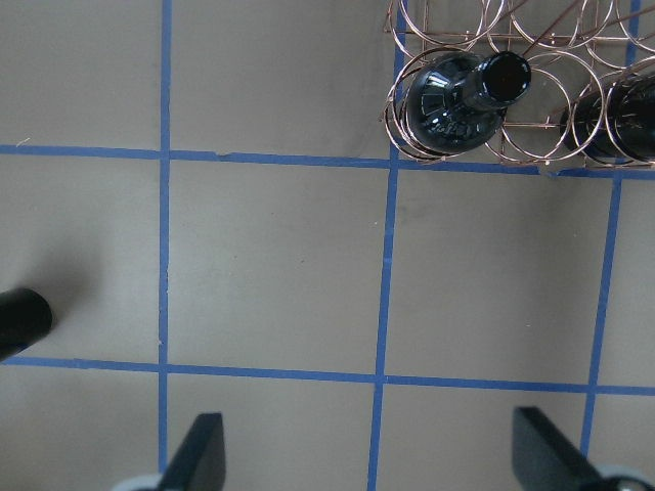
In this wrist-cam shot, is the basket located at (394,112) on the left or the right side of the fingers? Right, as far as I can tell.
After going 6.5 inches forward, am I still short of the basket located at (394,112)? Yes
